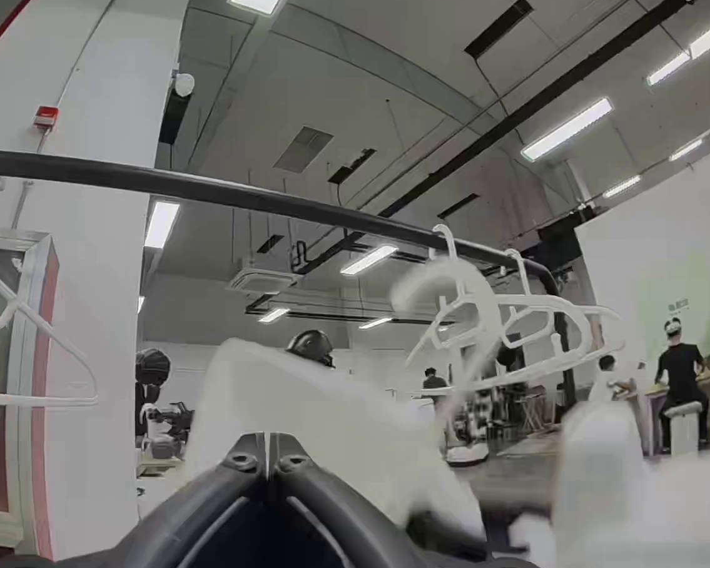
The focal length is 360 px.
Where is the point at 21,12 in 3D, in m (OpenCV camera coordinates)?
(-1.716, -1.587, 0.954)

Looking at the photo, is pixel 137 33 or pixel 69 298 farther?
pixel 137 33

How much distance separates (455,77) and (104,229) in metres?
4.253

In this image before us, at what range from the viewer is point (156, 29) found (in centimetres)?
149.0

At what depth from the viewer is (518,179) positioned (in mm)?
5048

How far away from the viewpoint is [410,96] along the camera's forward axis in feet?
12.687

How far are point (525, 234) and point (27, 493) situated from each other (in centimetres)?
677.6

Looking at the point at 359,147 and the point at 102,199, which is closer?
the point at 102,199

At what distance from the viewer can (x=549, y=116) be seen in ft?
12.571

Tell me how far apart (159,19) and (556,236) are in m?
5.879

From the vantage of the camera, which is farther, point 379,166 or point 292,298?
point 292,298

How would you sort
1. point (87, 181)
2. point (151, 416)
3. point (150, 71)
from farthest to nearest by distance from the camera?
point (151, 416), point (150, 71), point (87, 181)

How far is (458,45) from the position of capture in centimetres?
344.9

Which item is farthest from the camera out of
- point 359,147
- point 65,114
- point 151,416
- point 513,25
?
point 359,147

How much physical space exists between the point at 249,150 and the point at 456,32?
2986 millimetres

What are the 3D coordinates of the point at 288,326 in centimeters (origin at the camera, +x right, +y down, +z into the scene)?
(-132.2, 85.1, 702.1)

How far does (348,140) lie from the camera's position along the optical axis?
14.679 feet

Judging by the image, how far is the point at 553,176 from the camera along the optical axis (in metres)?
4.915

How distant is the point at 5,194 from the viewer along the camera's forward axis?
0.802 m

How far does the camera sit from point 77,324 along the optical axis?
34.66 inches

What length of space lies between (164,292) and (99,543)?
19.057ft

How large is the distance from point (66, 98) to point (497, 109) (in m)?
4.643

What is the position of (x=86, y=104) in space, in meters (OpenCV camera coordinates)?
(-1.117, -0.811, 1.109)
